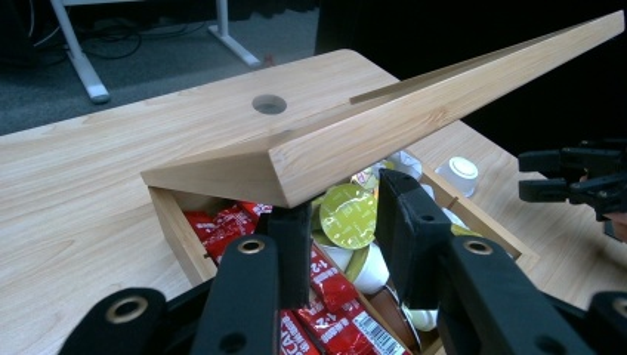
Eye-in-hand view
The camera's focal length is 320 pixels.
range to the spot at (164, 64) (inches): 66.1
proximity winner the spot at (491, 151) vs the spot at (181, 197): spot at (181, 197)
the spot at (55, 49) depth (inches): 62.9
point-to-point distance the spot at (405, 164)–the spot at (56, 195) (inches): 13.5
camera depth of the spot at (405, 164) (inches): 12.2
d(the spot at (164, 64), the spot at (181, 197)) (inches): 66.4
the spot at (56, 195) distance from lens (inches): 12.3
